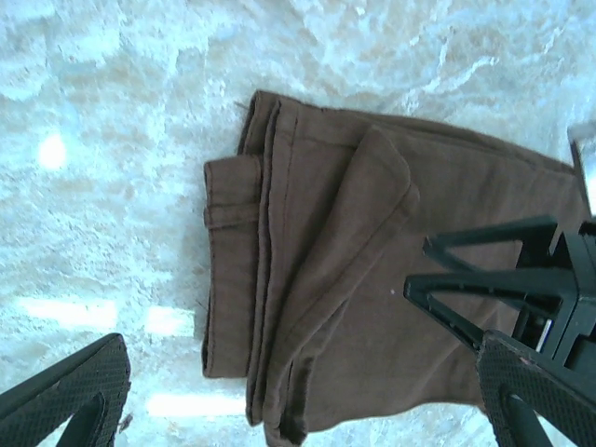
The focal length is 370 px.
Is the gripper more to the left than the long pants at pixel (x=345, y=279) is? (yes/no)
Yes
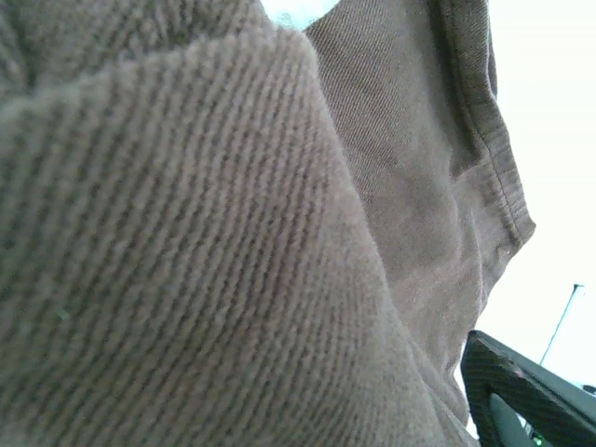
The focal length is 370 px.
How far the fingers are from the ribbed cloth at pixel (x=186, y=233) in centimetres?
Approx. 5.0 cm
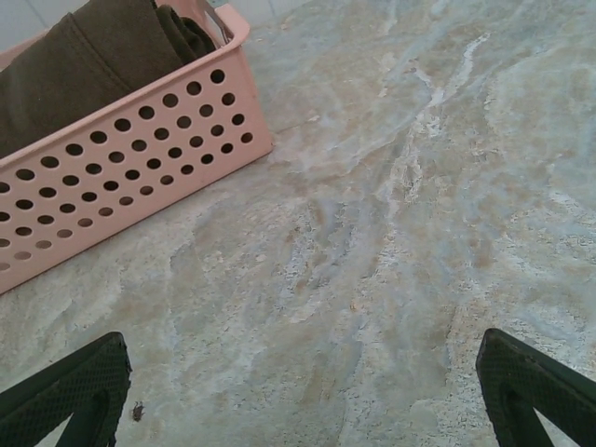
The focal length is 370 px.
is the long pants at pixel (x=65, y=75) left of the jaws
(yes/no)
Yes
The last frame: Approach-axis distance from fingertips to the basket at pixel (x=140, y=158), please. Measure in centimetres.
Approx. 14.3 cm
